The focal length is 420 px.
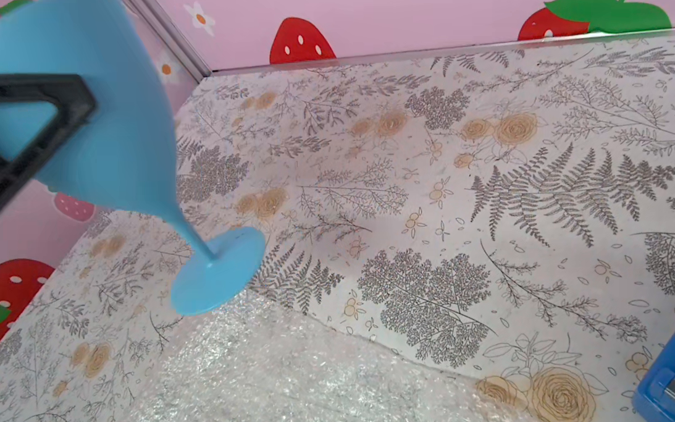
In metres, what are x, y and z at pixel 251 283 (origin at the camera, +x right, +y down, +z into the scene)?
(-0.091, 0.074, 0.458)

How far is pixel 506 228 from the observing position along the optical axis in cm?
34.4

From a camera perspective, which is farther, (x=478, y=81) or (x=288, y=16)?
(x=288, y=16)

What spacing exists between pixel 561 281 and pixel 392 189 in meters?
0.188

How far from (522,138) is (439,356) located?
0.211m

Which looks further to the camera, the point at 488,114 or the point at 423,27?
the point at 423,27

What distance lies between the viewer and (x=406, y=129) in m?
0.479

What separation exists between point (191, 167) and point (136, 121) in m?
0.488

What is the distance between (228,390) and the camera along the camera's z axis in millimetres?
390

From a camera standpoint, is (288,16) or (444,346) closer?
(444,346)

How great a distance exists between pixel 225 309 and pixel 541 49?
16.96 inches

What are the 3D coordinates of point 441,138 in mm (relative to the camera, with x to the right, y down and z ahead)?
(113, -72, 443)

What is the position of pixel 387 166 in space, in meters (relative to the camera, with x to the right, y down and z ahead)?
(0.057, -0.045, 0.458)

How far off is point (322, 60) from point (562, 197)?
47.9 centimetres

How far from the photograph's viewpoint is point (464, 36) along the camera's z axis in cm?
53.2

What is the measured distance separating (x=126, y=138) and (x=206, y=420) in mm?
276

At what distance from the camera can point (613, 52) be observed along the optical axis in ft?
1.300

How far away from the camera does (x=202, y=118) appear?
0.757 metres

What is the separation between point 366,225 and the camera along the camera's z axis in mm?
423

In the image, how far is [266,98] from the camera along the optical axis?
68.4 centimetres

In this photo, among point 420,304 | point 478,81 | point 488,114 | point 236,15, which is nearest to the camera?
point 420,304

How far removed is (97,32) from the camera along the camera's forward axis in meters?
0.188

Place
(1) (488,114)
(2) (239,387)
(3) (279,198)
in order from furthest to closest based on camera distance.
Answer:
1. (3) (279,198)
2. (1) (488,114)
3. (2) (239,387)
